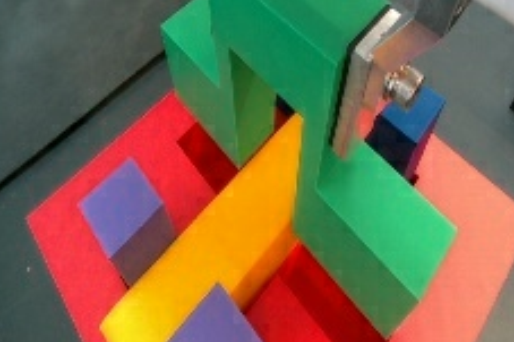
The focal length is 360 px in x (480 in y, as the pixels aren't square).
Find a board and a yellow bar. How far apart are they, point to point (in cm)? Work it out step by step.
Board: pixel (449, 315), depth ≈ 19.2 cm
Yellow bar: pixel (216, 250), depth ≈ 18.6 cm
Offset across the image ≈ 12.9 cm
Depth offset = 19.2 - 18.6 = 0.6 cm
Distance = sqrt(offset across the image^2 + depth offset^2) = sqrt(12.9^2 + 0.6^2) = 12.9 cm
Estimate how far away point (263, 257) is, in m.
0.19
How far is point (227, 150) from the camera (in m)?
0.21
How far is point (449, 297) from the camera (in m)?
0.20
